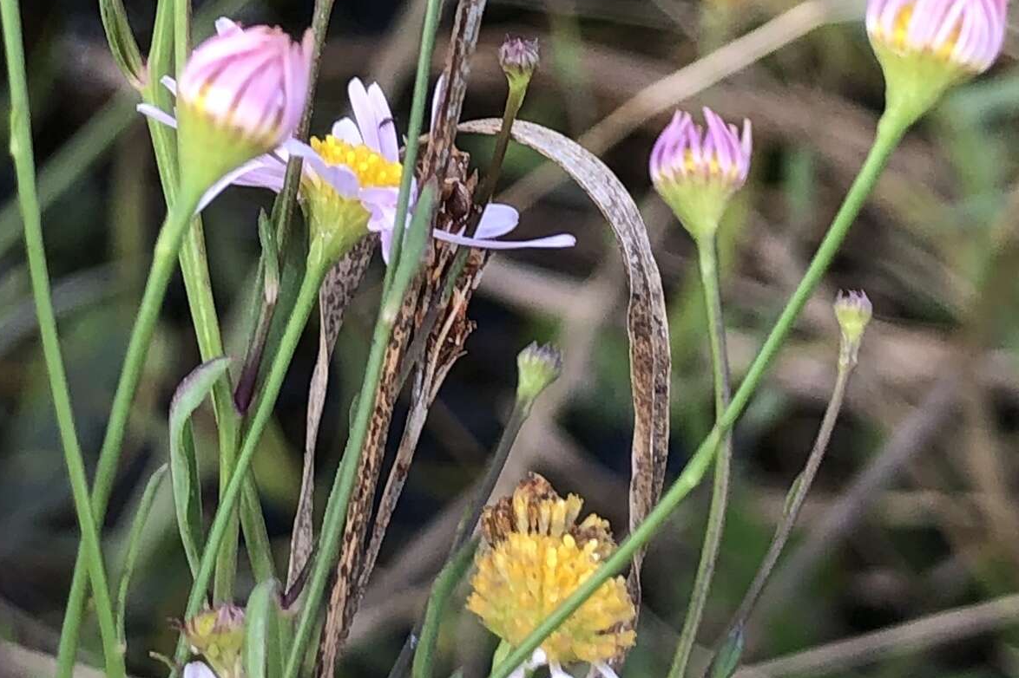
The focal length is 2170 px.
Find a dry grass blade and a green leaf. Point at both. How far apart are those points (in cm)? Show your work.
Dry grass blade: at (637, 305), depth: about 13.2 cm
Green leaf: at (186, 454), depth: about 12.5 cm
Gap across the image: about 2.8 cm
Depth gap = 13.2 - 12.5 = 0.7 cm
Distance = sqrt(gap across the image^2 + depth gap^2) = sqrt(2.8^2 + 0.7^2) = 2.9 cm
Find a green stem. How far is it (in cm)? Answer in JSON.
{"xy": [49, 339], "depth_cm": 11.3}
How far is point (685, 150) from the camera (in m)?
0.129
